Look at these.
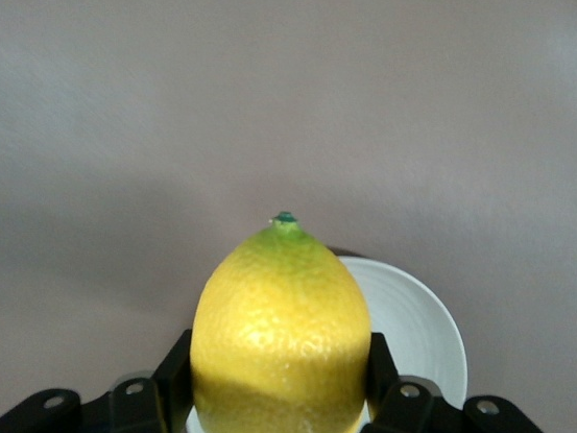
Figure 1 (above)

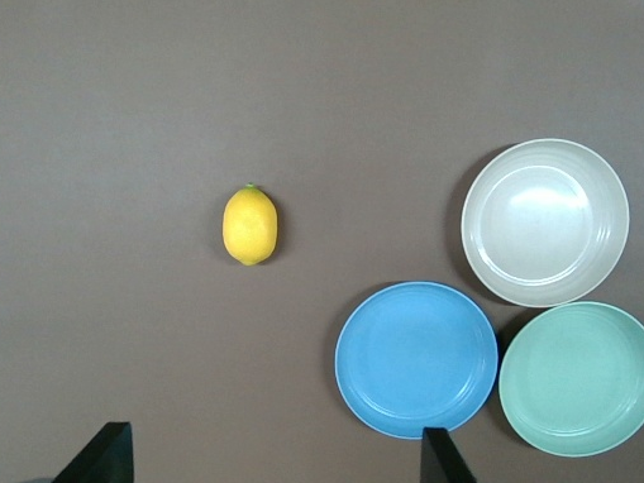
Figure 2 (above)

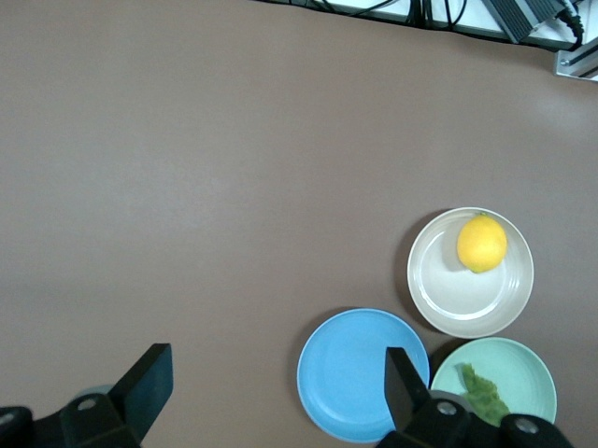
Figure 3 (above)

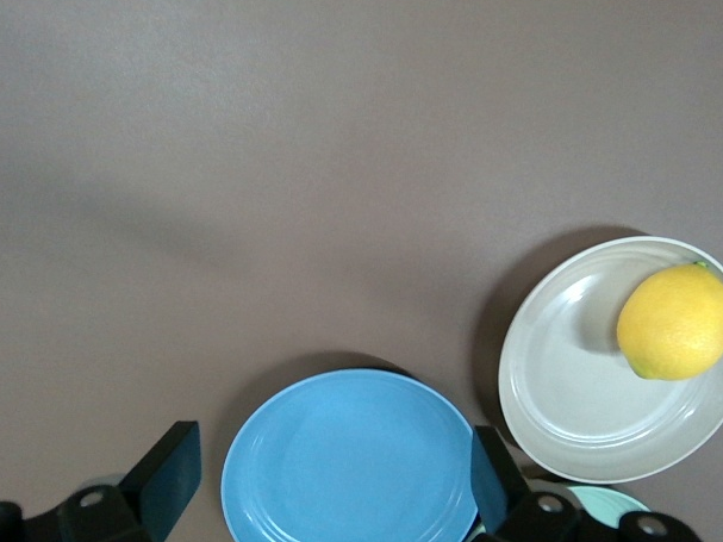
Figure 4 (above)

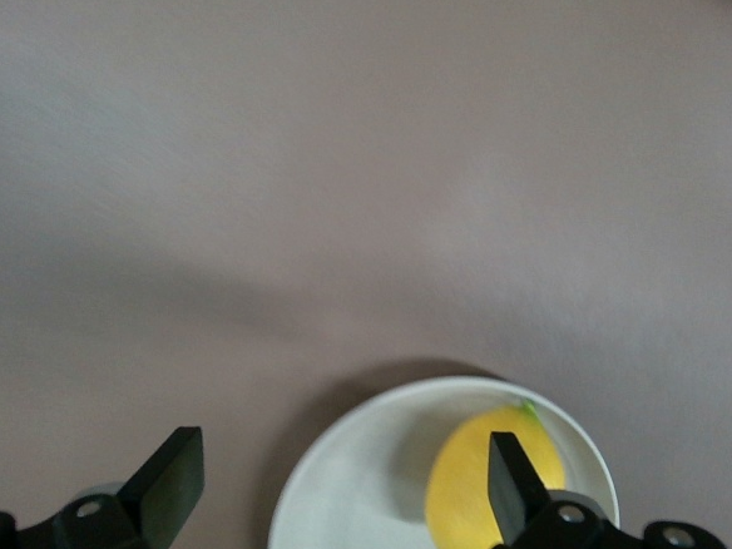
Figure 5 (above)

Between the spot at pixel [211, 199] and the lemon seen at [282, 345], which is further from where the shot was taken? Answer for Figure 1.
the spot at pixel [211, 199]
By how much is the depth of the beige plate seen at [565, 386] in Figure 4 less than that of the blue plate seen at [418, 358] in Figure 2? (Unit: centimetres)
24.9 centimeters
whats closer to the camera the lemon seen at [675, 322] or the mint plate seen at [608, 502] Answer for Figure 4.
the lemon
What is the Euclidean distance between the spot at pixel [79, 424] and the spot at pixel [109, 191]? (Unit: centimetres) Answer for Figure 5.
12.5 centimeters
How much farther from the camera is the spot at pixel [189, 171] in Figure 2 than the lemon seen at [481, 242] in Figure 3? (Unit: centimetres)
8.3 centimeters
